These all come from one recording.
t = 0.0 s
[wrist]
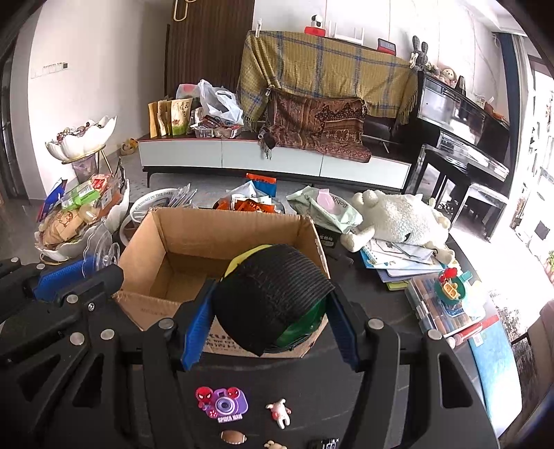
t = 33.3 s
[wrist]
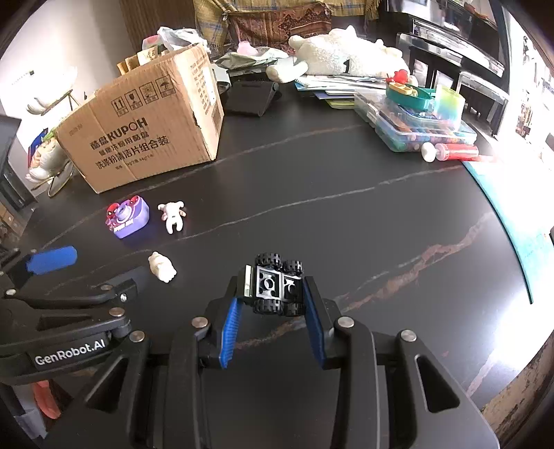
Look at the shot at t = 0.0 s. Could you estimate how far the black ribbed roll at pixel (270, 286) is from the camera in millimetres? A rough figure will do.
88 mm
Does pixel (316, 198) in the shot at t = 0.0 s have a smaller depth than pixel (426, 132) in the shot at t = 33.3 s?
no
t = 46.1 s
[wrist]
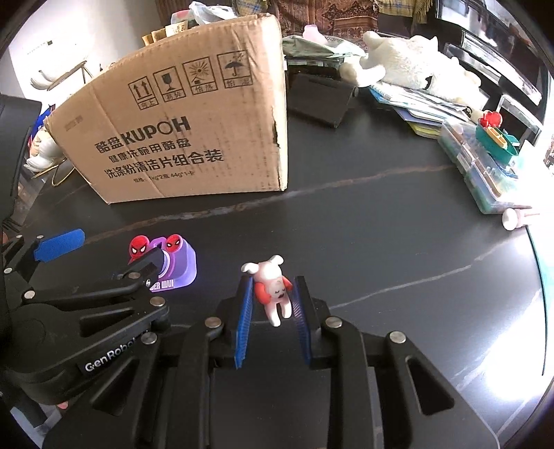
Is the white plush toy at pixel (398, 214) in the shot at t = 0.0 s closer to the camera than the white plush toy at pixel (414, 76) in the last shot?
no
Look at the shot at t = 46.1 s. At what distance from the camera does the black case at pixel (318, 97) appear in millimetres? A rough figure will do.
256 mm
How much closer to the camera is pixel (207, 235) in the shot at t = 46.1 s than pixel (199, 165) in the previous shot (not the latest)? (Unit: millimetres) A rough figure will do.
86 mm
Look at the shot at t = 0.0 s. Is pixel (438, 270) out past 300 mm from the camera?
yes
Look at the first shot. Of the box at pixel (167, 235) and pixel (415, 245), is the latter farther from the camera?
yes
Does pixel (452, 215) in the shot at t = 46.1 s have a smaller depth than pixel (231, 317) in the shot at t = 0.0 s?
no
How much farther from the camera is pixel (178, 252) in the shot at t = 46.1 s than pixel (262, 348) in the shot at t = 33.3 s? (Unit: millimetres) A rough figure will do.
22 mm
